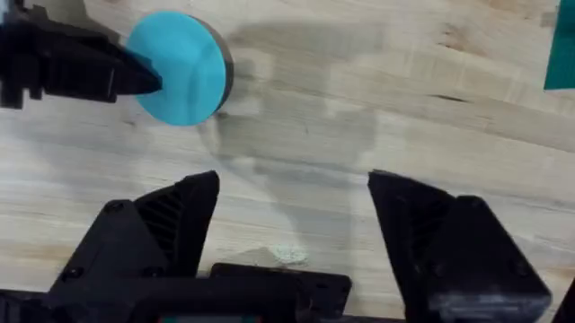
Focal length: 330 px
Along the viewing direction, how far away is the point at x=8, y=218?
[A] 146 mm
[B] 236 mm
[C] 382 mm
C
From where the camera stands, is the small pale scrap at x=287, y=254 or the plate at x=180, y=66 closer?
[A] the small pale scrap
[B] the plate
B
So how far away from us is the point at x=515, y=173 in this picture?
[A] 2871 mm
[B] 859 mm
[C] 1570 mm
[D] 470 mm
D
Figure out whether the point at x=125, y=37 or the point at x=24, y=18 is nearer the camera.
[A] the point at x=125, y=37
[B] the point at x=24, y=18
B
